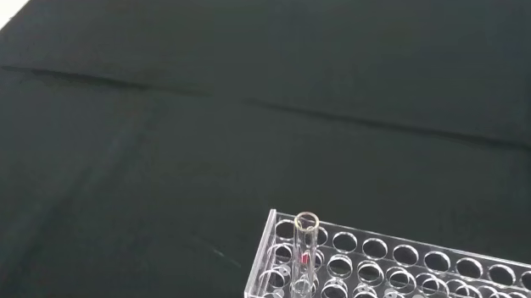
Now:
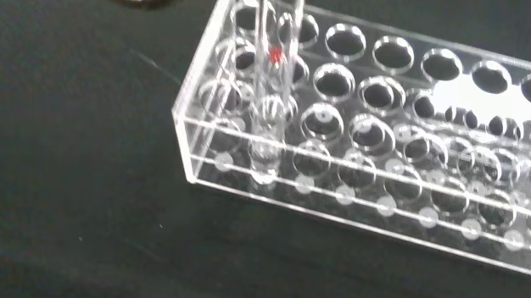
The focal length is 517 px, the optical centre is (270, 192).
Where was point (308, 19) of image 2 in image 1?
[321, 229]
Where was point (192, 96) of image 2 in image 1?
[255, 281]
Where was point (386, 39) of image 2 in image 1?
[369, 239]
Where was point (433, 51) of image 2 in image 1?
[399, 245]
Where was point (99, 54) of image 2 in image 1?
[186, 250]
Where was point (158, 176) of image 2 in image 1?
out of view
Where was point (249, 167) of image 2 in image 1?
out of view
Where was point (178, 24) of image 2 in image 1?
[236, 226]
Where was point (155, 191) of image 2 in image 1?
out of view
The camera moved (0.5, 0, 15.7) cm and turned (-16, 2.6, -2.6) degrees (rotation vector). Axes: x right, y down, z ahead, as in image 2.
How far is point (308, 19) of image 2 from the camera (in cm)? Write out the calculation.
Match in image 1: (321, 229)
Lens distortion: small
Without the rotation = (321, 229) rotated by (16, -2.6, 2.6) degrees = (300, 85)
Parallax in y = 85 − 19 = 66 px
Pixels from centre = 85 − 192 = -107 px
Depth = (focal length × move down − pixels from centre × move ahead) / parallax = (517 × 0 − (-107) × 15.7) / 66 = (0 − (-1679.9)) / 66 = 1679.9 / 66 = 25.5 cm
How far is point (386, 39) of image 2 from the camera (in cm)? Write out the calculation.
Match in image 1: (369, 239)
Lens distortion: small
Without the rotation = (369, 239) rotated by (16, -2.6, 2.6) degrees = (347, 98)
Parallax in y = 98 − 39 = 59 px
Pixels from centre = 98 − 192 = -94 px
Depth = (focal length × move down − pixels from centre × move ahead) / parallax = (517 × 0 − (-94) × 15.7) / 59 = (0 − (-1475.8)) / 59 = 1475.8 / 59 = 25.0 cm
